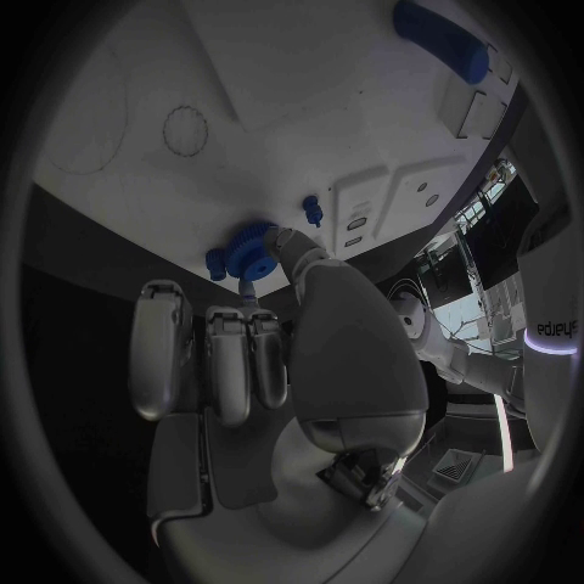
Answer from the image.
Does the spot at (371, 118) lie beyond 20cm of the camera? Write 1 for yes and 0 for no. 0
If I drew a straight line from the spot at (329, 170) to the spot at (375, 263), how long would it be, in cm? About 30.6cm.
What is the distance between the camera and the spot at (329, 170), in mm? Depth: 109mm.
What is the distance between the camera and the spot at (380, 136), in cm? I'd estimate 8.7cm.
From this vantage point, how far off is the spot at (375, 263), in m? Its depth is about 0.357m.
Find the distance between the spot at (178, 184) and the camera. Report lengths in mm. Its depth is about 79mm.
